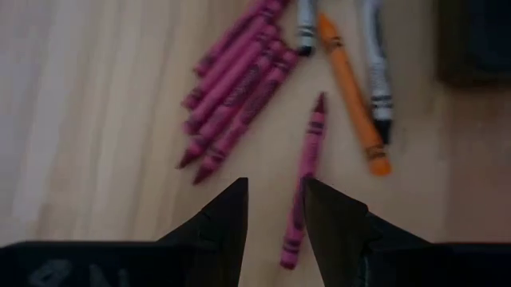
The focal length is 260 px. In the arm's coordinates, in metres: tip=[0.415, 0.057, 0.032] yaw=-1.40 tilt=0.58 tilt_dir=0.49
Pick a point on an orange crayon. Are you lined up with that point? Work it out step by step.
Orange crayon: at (370, 139)
Where the gripper would land: (287, 192)
Gap right in the picture ≈ 0.042 m
Gap up in the picture ≈ 0.025 m
Picture right, in the arm's axes = (cos(yaw), sin(yaw)) = (cos(-1.40), sin(-1.40)) = (0.170, -0.985)
Picture up, in the arm's axes = (-sin(yaw), cos(yaw)) = (0.985, 0.170)
Move = gap right × picture right + gap up × picture up = 0.042 × (0.170, -0.985) + 0.025 × (0.985, 0.170) = (0.032, -0.037) m
New position = tip + move = (0.415, 0.057) + (0.032, -0.037) = (0.447, 0.020) m
Length of the move = √(0.032² + (-0.037)²) = 0.049 m
Lined up (within 0.02 m)? 0.049 ≥ 0.02, so no
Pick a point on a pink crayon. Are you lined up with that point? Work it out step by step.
Pink crayon: at (200, 115)
Where the gripper would land: (287, 192)
Gap right in the picture ≈ -0.046 m
Gap up in the picture ≈ 0.043 m
Picture right, in the arm's axes = (cos(yaw), sin(yaw)) = (cos(-1.40), sin(-1.40)) = (0.170, -0.985)
Picture up, in the arm's axes = (-sin(yaw), cos(yaw)) = (0.985, 0.170)
Move = gap right × picture right + gap up × picture up = -0.046 × (0.170, -0.985) + 0.043 × (0.985, 0.170) = (0.035, 0.053) m
New position = tip + move = (0.415, 0.057) + (0.035, 0.053) = (0.450, 0.110) m
Length of the move = √(0.035² + 0.053²) = 0.064 m
Lined up (within 0.02 m)? 0.064 ≥ 0.02, so no
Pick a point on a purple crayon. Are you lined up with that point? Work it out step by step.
Purple crayon: at (256, 103)
Where the gripper would land: (287, 192)
Gap right in the picture ≈ -0.014 m
Gap up in the picture ≈ 0.048 m
Picture right, in the arm's axes = (cos(yaw), sin(yaw)) = (cos(-1.40), sin(-1.40)) = (0.170, -0.985)
Picture up, in the arm's axes = (-sin(yaw), cos(yaw)) = (0.985, 0.170)
Move = gap right × picture right + gap up × picture up = -0.014 × (0.170, -0.985) + 0.048 × (0.985, 0.170) = (0.045, 0.022) m
New position = tip + move = (0.415, 0.057) + (0.045, 0.022) = (0.460, 0.079) m
Length of the move = √(0.045² + 0.022²) = 0.050 m
Lined up (within 0.02 m)? 0.050 ≥ 0.02, so no
